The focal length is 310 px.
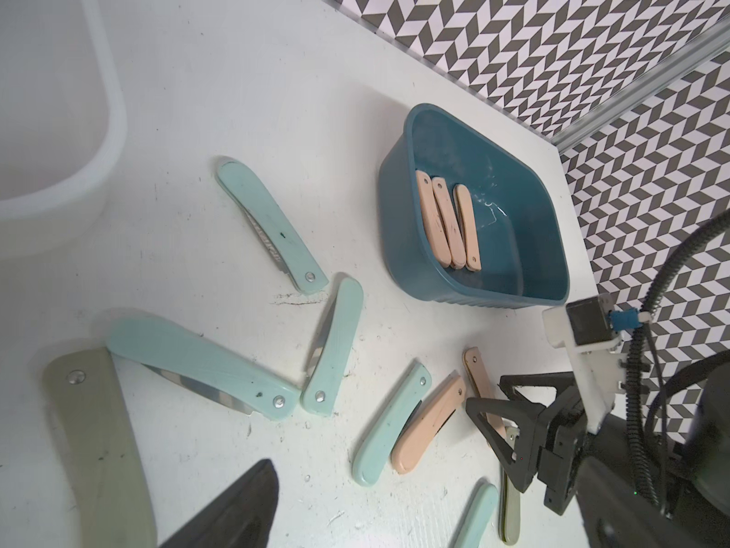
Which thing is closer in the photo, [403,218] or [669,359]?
[403,218]

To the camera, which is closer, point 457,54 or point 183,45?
point 183,45

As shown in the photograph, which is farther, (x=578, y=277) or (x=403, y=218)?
(x=578, y=277)

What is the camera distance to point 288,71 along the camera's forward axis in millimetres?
292

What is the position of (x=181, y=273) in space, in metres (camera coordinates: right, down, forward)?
(-0.104, 0.001, 0.200)

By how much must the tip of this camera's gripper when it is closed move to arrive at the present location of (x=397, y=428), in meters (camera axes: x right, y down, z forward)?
(0.011, 0.059, 0.145)

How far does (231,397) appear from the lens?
0.619 ft

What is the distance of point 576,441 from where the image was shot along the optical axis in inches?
7.38

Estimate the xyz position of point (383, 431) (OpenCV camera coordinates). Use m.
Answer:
(0.016, 0.114, 0.229)

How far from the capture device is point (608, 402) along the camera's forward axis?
183 millimetres

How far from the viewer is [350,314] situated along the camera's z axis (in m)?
0.243

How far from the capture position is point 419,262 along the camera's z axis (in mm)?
239

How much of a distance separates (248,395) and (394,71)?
0.363 meters

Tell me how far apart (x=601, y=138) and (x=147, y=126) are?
2.590 feet

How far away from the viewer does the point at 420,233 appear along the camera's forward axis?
0.758ft

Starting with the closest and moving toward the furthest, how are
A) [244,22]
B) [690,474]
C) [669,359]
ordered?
[690,474], [244,22], [669,359]

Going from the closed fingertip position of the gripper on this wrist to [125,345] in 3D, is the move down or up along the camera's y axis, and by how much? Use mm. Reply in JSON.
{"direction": "up", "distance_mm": 22}

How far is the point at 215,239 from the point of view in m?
0.216

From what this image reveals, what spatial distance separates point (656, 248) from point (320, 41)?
0.680 meters

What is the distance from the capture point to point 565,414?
0.677 feet

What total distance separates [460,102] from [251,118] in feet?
1.043

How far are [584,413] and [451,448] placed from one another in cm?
11.7

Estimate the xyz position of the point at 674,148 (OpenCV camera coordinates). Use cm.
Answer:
(59.3, -23.0, 51.1)

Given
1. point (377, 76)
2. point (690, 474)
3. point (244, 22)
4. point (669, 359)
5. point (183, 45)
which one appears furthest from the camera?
point (669, 359)

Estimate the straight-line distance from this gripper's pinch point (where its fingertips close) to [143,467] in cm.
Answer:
14.2

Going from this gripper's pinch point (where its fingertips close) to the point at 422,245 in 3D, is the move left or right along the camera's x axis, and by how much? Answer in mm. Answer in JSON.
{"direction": "right", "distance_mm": 30}

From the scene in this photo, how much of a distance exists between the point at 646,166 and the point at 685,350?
1.157 ft
